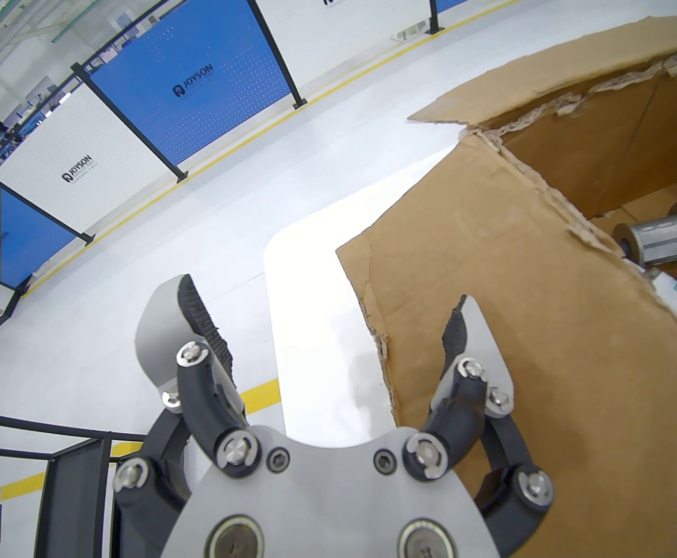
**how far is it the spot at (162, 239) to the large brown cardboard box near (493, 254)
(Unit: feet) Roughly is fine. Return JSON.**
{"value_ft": 8}

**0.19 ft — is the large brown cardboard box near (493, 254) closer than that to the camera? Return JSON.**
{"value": false}

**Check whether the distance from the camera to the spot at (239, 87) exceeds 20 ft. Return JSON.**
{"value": false}

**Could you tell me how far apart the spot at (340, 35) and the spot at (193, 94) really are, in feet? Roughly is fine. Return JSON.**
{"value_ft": 5}

